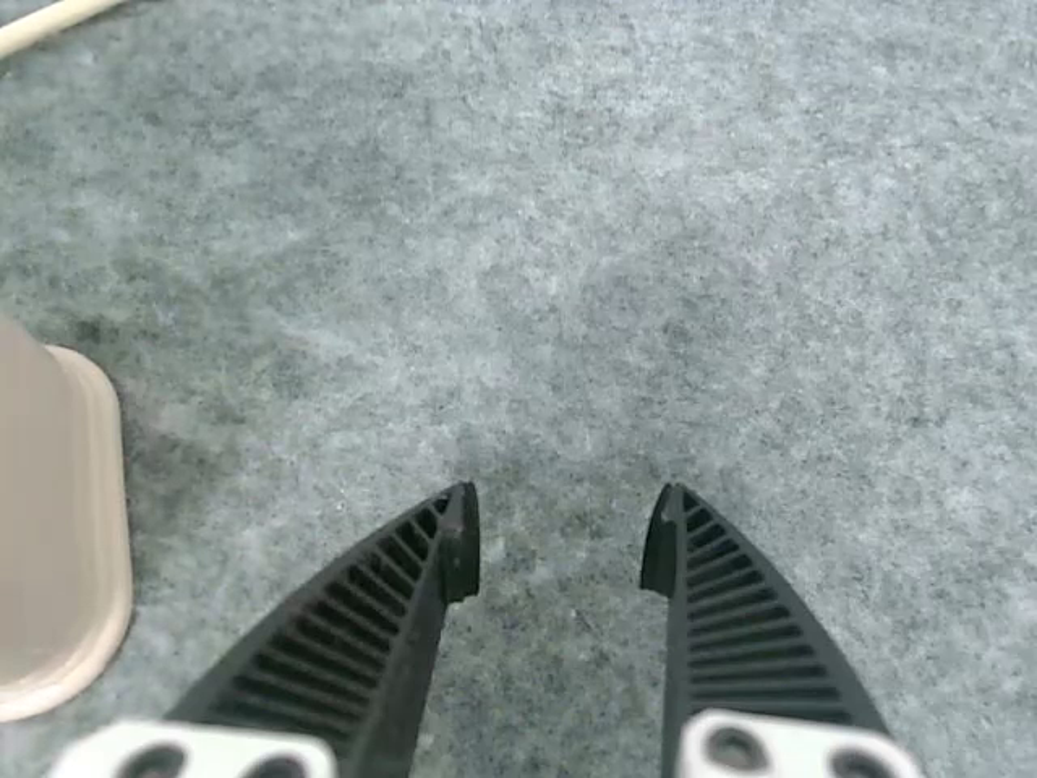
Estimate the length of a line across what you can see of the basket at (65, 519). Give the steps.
True span ≈ 6.8 cm
Opposite edges: (66, 349), (66, 701)
Span in the image = 701 - 349 = 352 px
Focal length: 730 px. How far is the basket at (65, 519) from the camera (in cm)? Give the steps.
Depth = focal length · true span / span in the image = 730 · 6.8 / 352 = 14.1 cm
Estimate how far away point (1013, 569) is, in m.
0.16
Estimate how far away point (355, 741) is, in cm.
7.7
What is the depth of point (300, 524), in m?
0.15
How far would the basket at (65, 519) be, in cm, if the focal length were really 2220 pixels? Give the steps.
Depth = focal length · true span / span in the image = 2220 · 6.8 / 352 = 42.9 cm
